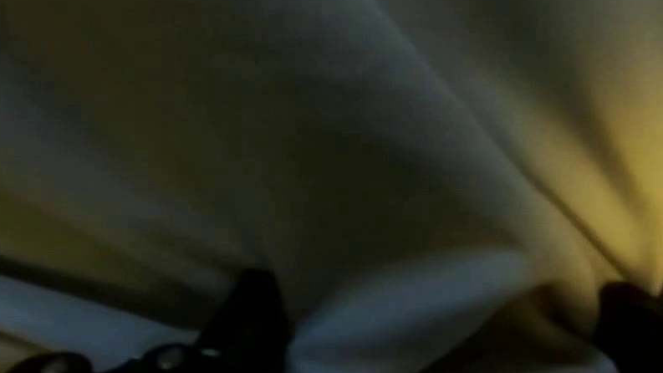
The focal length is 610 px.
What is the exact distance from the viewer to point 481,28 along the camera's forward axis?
0.118 metres

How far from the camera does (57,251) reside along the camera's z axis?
135 millimetres

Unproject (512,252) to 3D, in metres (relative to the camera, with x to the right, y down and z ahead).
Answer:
(0.039, 0.014, 0.133)

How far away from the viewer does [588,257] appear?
0.140 meters

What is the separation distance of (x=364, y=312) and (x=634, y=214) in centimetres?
6.2

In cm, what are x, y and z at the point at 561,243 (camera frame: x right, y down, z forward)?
(4.9, 1.2, 13.3)

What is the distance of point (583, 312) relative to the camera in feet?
0.472

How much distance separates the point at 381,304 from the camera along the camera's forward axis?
0.137 m

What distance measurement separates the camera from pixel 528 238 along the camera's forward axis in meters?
0.132

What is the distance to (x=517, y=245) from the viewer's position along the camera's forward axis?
0.133 m

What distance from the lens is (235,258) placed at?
13.8cm

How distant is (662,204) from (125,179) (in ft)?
0.377

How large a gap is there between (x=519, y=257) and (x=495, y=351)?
29mm

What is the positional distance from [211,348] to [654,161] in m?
0.098

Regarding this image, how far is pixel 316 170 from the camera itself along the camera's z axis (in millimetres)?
127

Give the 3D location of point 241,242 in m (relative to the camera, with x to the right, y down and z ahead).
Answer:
(-0.020, 0.013, 0.136)

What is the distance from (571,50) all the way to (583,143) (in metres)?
0.020

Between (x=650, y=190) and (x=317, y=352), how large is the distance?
0.265 ft
